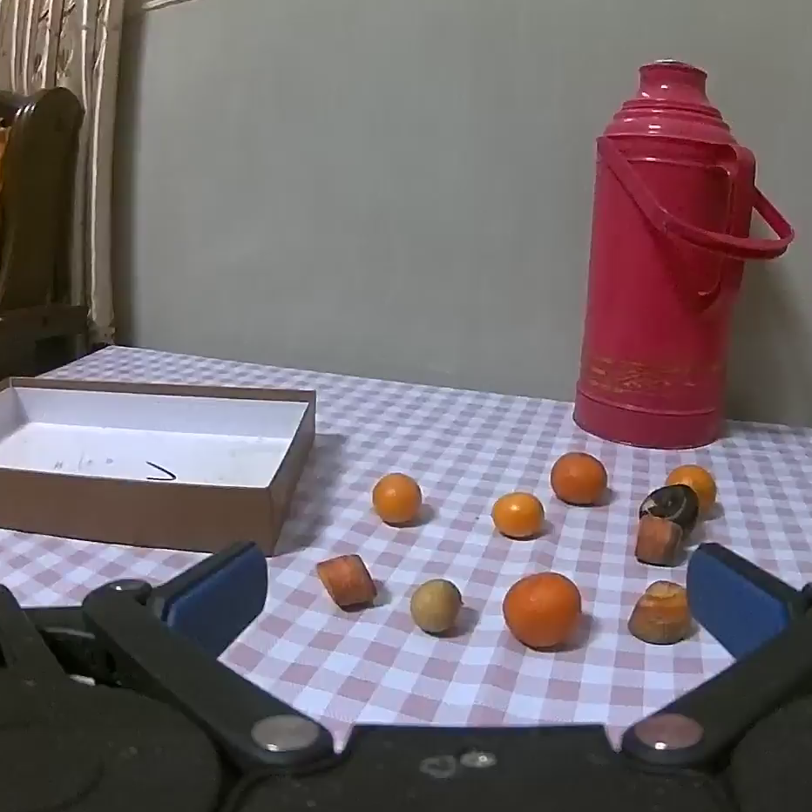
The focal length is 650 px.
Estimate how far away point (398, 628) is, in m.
0.318
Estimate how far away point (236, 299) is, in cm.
85.8
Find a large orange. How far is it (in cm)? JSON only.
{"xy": [540, 606], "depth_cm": 29.9}
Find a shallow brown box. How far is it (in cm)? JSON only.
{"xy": [81, 456], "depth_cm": 47.4}
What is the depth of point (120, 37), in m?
0.775
